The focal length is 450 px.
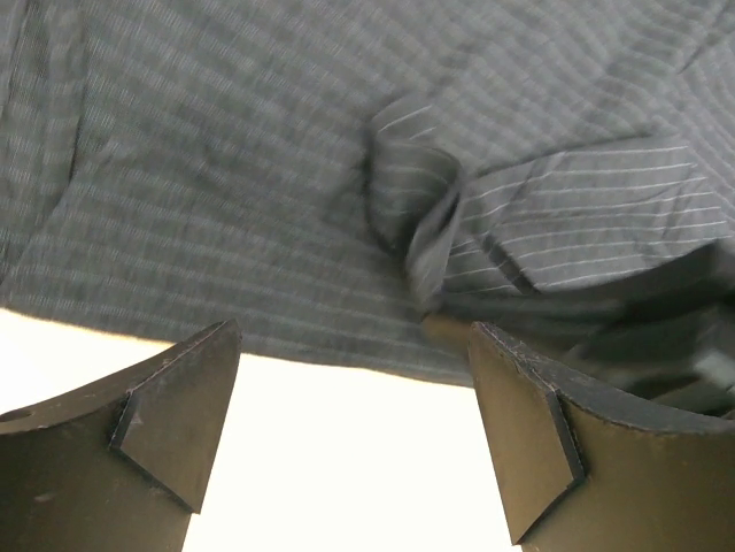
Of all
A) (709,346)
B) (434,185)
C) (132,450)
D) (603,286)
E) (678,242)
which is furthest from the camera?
(678,242)

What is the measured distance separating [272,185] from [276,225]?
1.9 centimetres

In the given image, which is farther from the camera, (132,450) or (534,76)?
(534,76)

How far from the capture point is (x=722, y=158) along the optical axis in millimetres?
351

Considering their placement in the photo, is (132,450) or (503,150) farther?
(503,150)

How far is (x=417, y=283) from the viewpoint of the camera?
0.232 meters

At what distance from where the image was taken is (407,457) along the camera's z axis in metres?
0.292

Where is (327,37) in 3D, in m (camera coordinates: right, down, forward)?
(-0.021, -0.107, 0.190)

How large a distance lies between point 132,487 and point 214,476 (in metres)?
0.167

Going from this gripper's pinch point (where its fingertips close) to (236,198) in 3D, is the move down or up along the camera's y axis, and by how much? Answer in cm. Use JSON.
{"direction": "up", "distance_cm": 5.2}

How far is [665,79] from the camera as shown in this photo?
29.2cm

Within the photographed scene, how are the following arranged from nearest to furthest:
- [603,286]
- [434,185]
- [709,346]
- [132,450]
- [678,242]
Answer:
[132,450] < [709,346] < [603,286] < [434,185] < [678,242]

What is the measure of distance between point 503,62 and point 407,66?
63 mm

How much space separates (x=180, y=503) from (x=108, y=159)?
0.436 ft

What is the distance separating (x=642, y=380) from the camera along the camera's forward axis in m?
0.129

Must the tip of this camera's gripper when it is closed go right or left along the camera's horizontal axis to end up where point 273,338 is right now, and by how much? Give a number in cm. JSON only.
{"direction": "left", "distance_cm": 4.6}

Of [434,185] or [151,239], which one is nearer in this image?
[151,239]

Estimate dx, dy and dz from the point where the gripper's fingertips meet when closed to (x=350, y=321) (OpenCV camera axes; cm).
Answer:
(-0.7, 0.7, 8.8)

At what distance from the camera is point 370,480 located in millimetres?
282

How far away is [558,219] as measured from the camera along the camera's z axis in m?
0.288

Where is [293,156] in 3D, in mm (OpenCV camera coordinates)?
(-38, -57, 202)

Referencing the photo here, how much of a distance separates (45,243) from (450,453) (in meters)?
0.275

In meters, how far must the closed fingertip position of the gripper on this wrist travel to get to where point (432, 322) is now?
0.073

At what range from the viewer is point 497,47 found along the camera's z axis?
0.232m

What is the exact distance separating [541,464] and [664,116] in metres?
0.318

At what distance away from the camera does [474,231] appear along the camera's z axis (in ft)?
0.857

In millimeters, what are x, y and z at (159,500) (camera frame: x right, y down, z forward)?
(-47, 48, 91)
